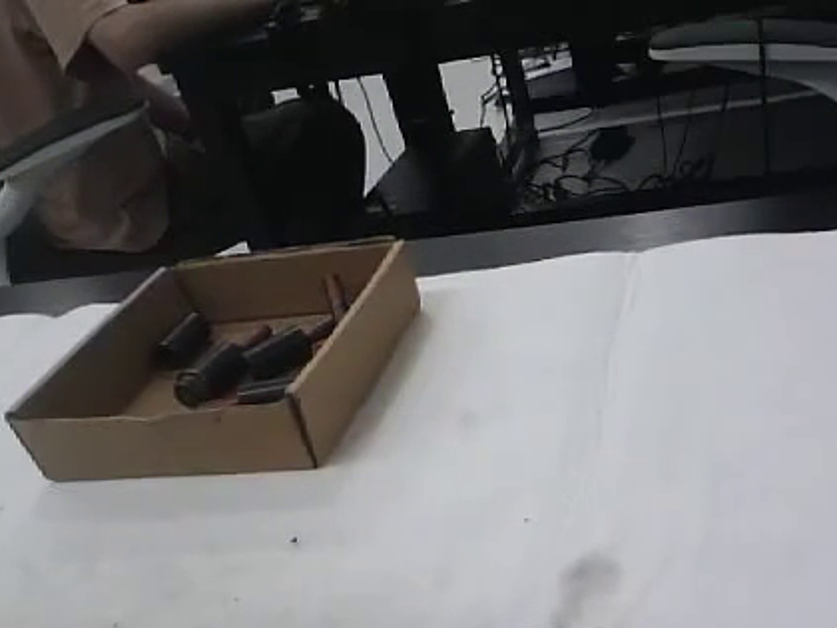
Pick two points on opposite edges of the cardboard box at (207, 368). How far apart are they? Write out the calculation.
Physical span ≈ 17.6 cm
Edges: (35, 387), (396, 348)
Apparent span = sqrt((396 - 35)^2 + (387 - 348)^2) = 363 px
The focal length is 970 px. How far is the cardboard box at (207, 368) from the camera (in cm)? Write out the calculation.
Depth = focal length * physical span / apparent span = 970 * 17.6 / 363 = 47.0 cm
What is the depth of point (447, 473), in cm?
42.0
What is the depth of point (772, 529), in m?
0.35
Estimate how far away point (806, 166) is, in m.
2.27
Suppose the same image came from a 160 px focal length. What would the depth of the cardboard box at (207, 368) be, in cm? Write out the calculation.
Depth = focal length * physical span / apparent span = 160 * 17.6 / 363 = 7.8 cm
